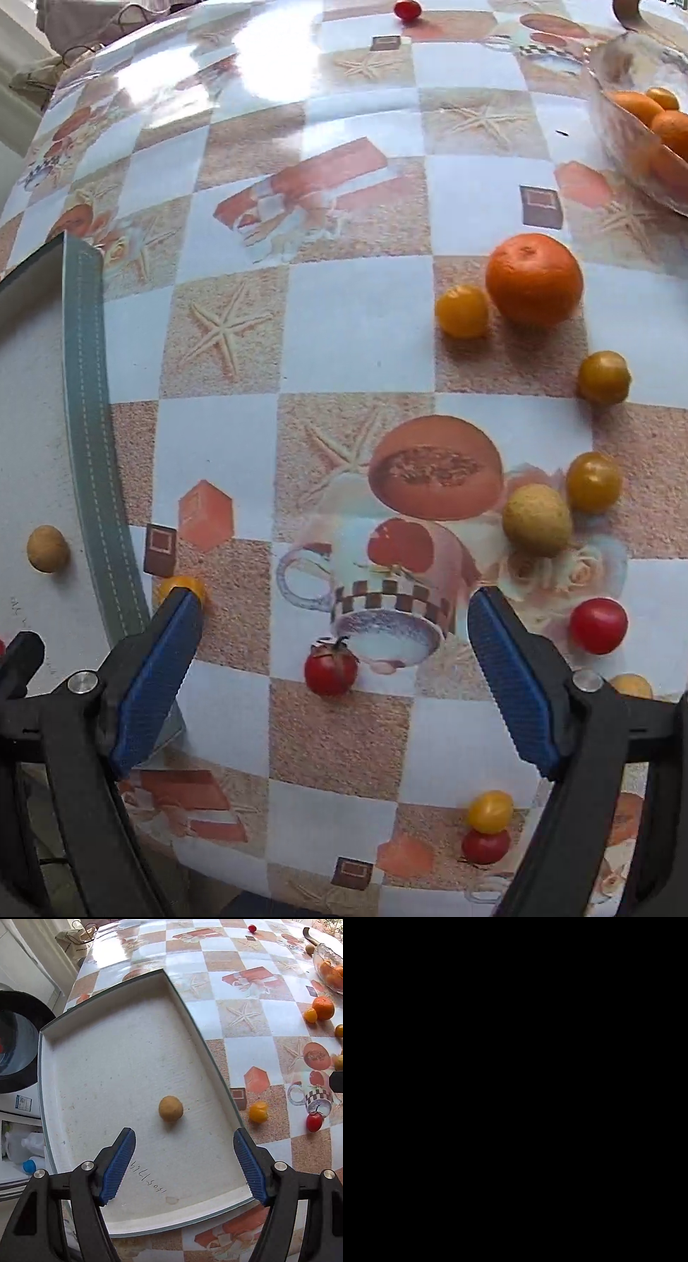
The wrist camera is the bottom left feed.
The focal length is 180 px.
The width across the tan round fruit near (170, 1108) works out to 2.4cm.
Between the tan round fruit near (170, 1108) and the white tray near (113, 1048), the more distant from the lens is the white tray.
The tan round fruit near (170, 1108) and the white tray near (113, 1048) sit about 11.4cm from each other.
